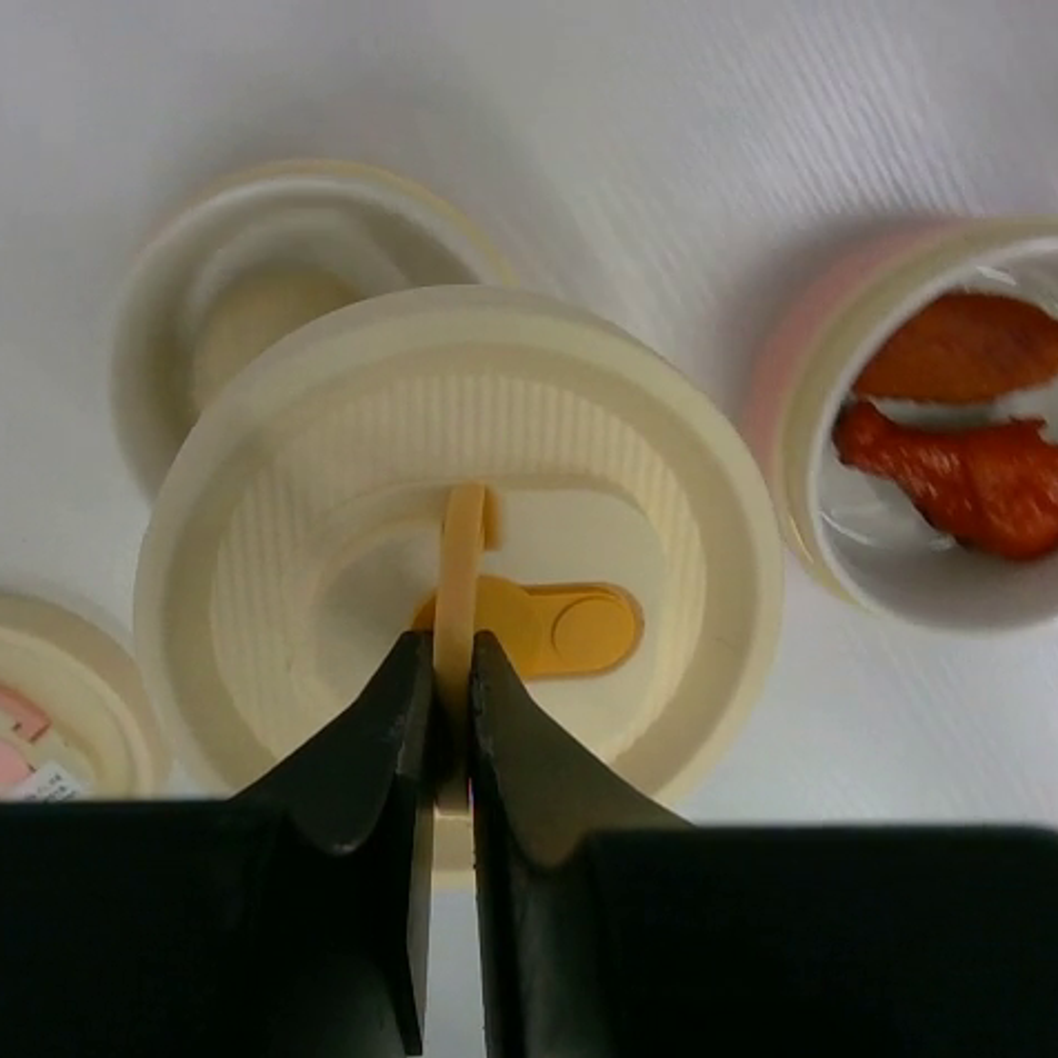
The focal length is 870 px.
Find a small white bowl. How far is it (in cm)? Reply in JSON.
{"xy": [854, 527], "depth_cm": 26.7}
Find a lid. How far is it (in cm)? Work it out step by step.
Location: (290, 556)
Edges: (149, 532), (780, 548)
Apparent span = √((780 − 149)² + (548 − 532)²) = 631 px
Physical span ≈ 10.9 cm
Depth = focal length × physical span ÷ apparent span = 870 × 10.9 ÷ 631 = 15.0 cm
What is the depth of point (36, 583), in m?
0.300
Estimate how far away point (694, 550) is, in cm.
15.5
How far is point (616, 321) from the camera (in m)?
0.264
